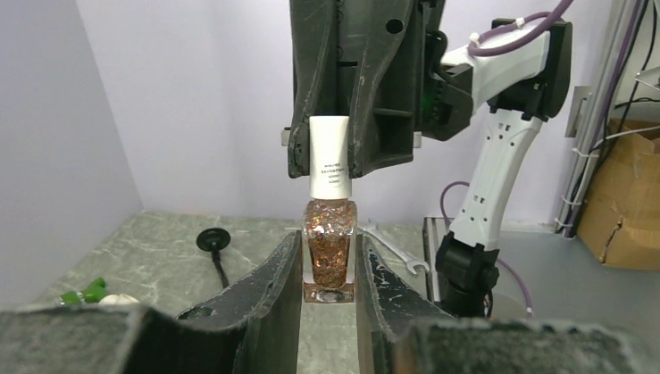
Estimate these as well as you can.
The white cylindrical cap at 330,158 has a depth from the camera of 135 millimetres.
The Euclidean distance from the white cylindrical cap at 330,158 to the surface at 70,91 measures 837 millimetres.
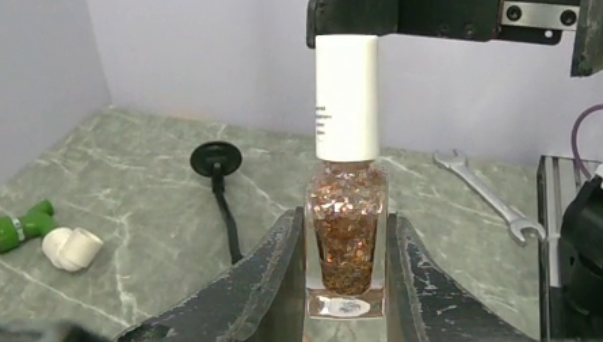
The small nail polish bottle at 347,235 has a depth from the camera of 145 millimetres.
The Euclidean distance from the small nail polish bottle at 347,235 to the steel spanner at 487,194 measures 660 millimetres.
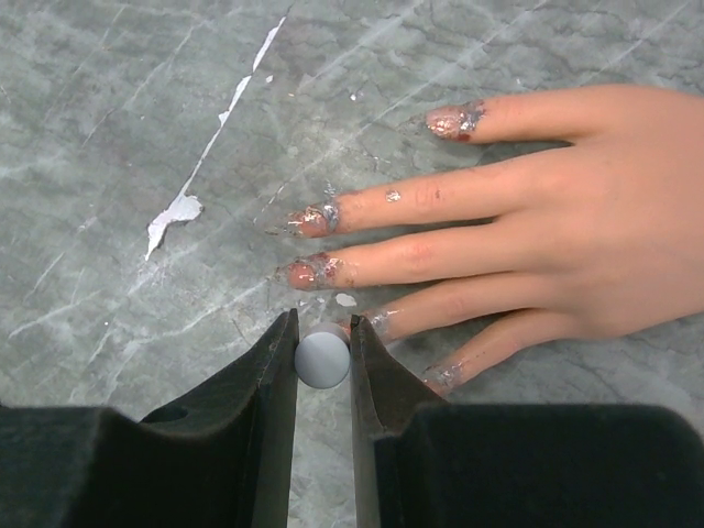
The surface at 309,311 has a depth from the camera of 200 millimetres.
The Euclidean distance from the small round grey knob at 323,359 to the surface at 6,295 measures 175 millimetres.
